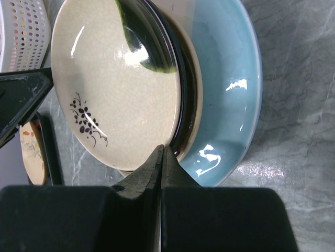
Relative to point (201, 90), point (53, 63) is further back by 6.9 centimeters.
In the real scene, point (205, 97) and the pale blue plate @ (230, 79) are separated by 2.5 centimeters, point to point.
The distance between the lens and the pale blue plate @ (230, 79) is 13.9 centimeters.
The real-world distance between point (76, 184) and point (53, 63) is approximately 33.9 centimeters.
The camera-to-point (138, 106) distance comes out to 17.2 centimeters.
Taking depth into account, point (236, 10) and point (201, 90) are 5.3 centimeters apart.
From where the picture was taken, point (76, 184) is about 46.2 centimeters away.
